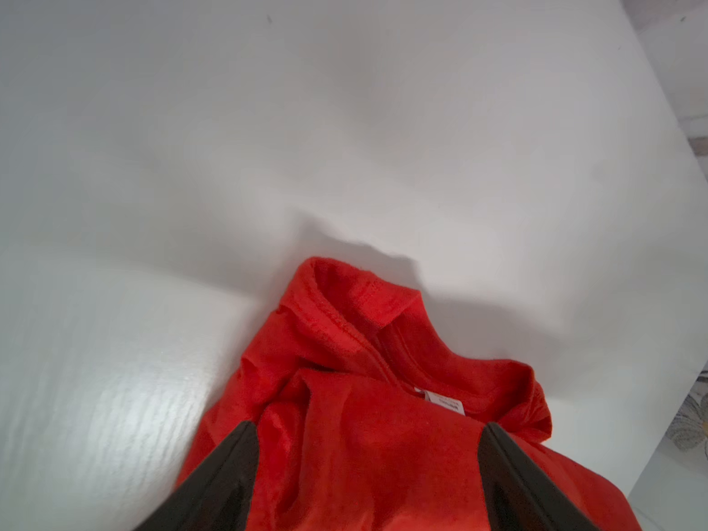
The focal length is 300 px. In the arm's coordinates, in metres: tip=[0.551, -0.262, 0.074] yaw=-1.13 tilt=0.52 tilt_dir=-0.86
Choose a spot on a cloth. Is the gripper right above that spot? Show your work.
Cloth: at (373, 465)
Spot straight below the gripper: (316, 372)
Gap right in the picture ~ 0.010 m
Gap up in the picture ~ -0.025 m
Picture right, in the arm's axes = (cos(yaw), sin(yaw)) = (cos(-1.13), sin(-1.13)) = (0.427, -0.904)
Picture up, in the arm's axes = (-sin(yaw), cos(yaw)) = (0.904, 0.427)
Move = gap right * picture right + gap up * picture up = 0.010 * (0.427, -0.904) + (-0.025) * (0.904, 0.427) = (-0.018, -0.020) m
Goal = tip + move = (0.551, -0.262) + (-0.018, -0.020) = (0.533, -0.282) m
Length of the move = sqrt((-0.018)**2 + (-0.020)**2) = 0.027 m
Lined up (within 0.02 m)? 0.027 >= 0.02, so no
